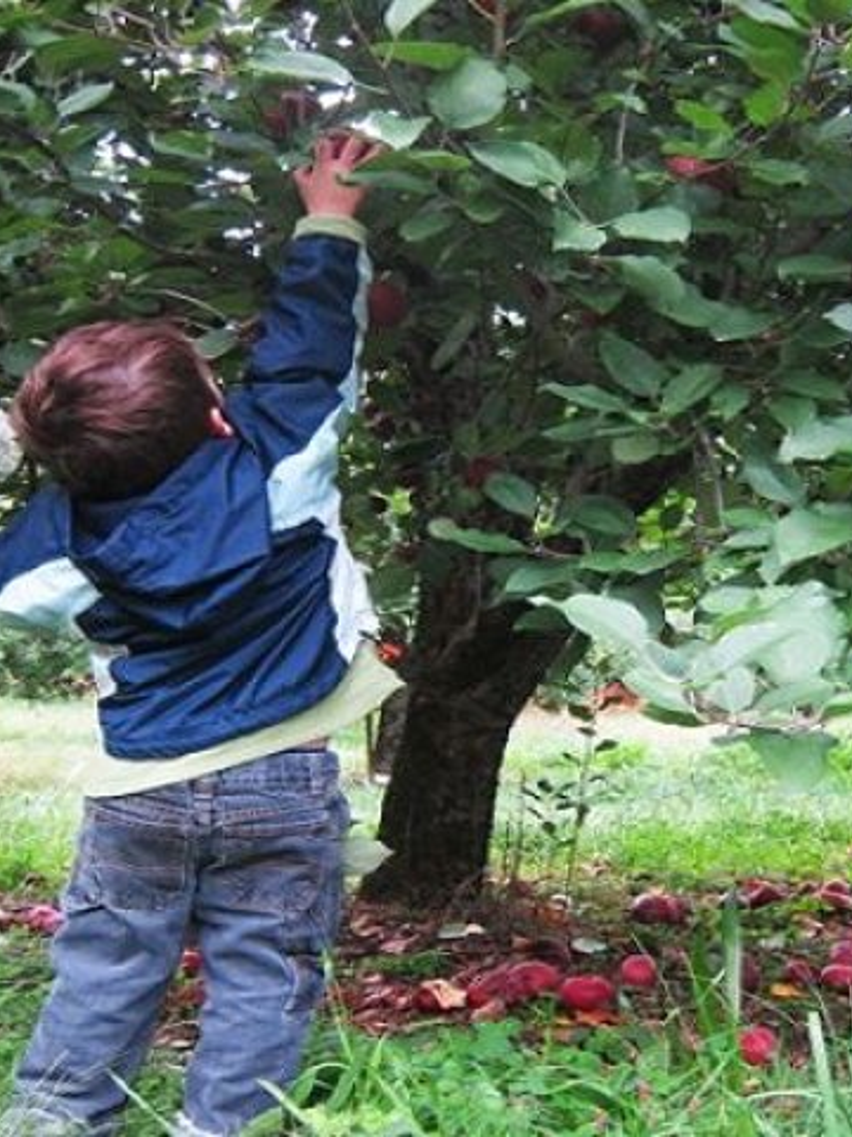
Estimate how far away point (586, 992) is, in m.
2.705
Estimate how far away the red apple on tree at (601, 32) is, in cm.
207.0
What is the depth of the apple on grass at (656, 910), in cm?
376.0
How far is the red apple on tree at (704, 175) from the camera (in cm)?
189.5
